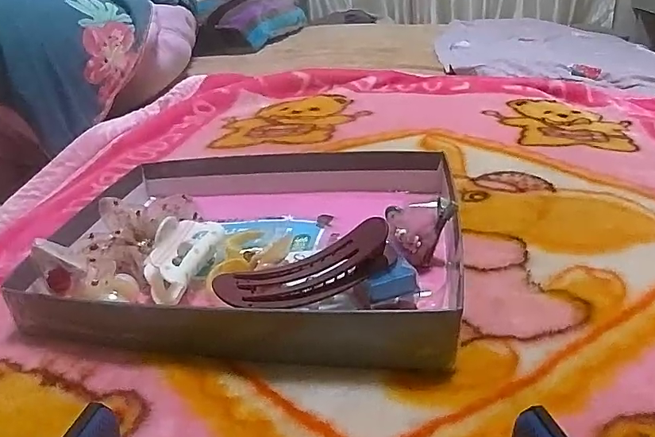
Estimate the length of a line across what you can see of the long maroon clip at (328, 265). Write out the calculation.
Physical size ≈ 9.5 cm
Opposite edges: (227, 304), (387, 243)
Size in pixels = √((387 − 227)² + (304 − 243)²) = 171 px
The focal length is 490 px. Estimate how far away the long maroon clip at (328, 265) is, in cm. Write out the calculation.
Distance = focal length × physical size / size in pixels = 490 × 9.5 / 171 = 27.2 cm
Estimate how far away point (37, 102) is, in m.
0.542
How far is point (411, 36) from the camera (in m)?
1.323
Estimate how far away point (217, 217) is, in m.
0.426
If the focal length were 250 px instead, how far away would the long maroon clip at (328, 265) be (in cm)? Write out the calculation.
Distance = focal length × physical size / size in pixels = 250 × 9.5 / 171 = 13.9 cm
